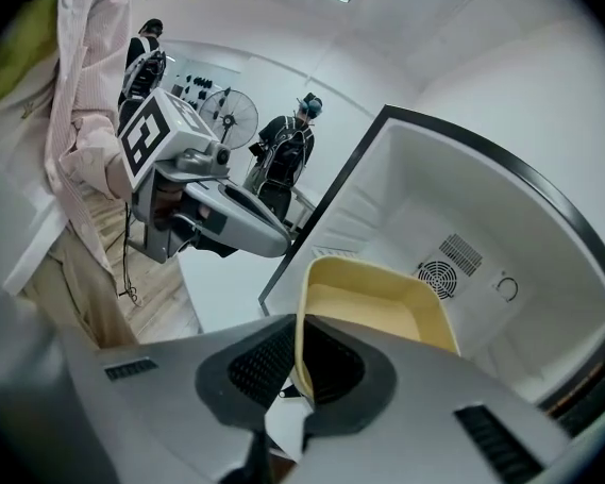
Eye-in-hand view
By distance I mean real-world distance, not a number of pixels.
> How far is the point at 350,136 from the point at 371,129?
91.7 inches
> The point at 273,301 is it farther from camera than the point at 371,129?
yep
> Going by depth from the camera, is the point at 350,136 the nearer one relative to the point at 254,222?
nope
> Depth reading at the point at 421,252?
12.0 inches
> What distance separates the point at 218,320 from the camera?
11.7 inches
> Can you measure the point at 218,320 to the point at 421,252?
18.2 inches
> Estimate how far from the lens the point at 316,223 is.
10.3 inches
